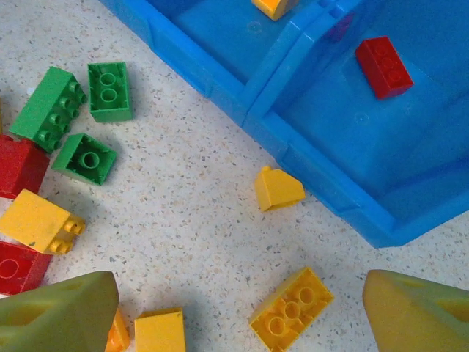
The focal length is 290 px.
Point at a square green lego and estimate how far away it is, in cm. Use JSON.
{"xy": [110, 88], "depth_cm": 24.7}
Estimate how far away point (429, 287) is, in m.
0.075
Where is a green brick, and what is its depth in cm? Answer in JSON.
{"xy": [45, 119], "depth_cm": 21.9}
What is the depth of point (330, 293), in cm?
22.1
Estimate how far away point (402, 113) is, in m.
0.310
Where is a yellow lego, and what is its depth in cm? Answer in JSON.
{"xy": [283, 315], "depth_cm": 21.5}
